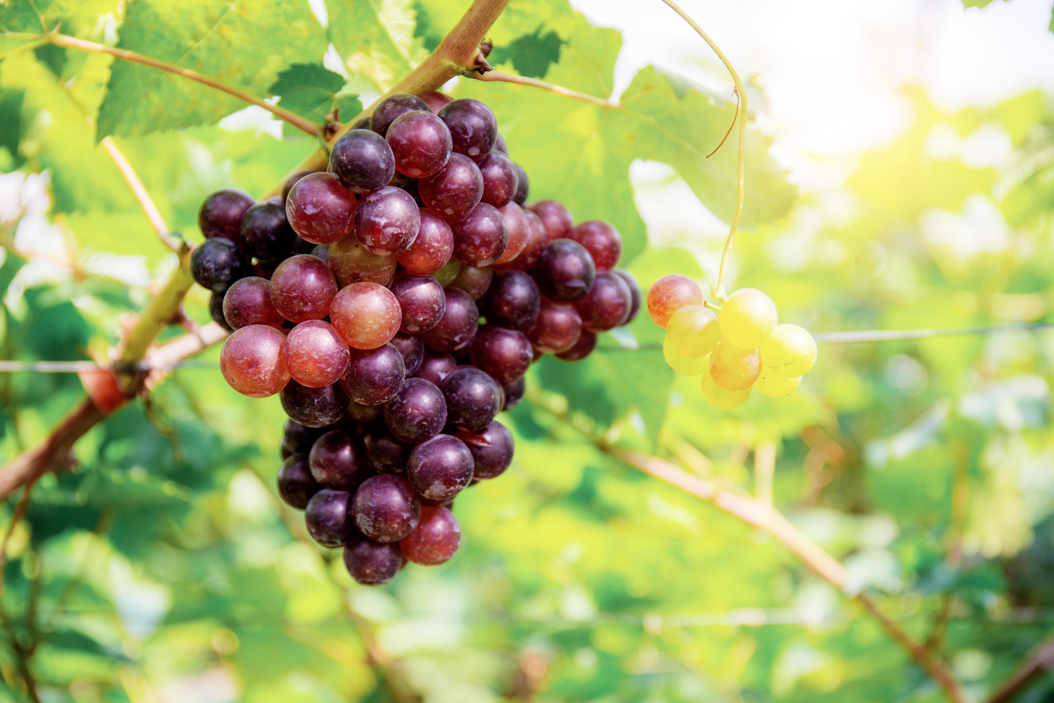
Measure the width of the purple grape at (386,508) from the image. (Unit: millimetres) 21 millimetres
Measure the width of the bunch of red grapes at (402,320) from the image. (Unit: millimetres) 127 millimetres
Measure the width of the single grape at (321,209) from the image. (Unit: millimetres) 21 millimetres
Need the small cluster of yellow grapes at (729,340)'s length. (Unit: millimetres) 52 millimetres
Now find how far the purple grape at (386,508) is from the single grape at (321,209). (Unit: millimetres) 94 millimetres
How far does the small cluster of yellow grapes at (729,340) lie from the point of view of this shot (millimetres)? 275 millimetres
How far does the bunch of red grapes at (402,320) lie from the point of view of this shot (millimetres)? 277 millimetres
